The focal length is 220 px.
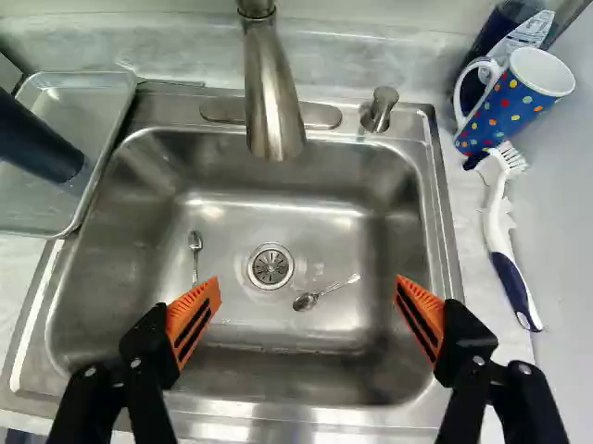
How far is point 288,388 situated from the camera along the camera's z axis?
1.041ft

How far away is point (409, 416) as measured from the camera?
27.7 centimetres

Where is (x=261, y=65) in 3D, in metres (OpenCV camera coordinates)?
(-0.034, -0.130, 0.173)

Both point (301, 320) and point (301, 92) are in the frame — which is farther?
point (301, 320)

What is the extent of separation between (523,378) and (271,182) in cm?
51.0

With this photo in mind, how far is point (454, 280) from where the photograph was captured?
329 millimetres

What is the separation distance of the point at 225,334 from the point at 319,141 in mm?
444

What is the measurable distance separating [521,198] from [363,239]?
0.942 ft

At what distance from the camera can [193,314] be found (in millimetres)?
140

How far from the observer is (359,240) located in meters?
0.54

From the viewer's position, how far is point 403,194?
41.9cm

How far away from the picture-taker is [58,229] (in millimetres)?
329

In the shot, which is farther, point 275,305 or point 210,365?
point 275,305

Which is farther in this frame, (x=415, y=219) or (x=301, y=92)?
(x=301, y=92)

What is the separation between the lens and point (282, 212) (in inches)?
22.15

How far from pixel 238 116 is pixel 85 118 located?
28.6 cm

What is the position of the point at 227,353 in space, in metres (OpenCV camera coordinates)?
(-0.152, 0.243, 0.436)
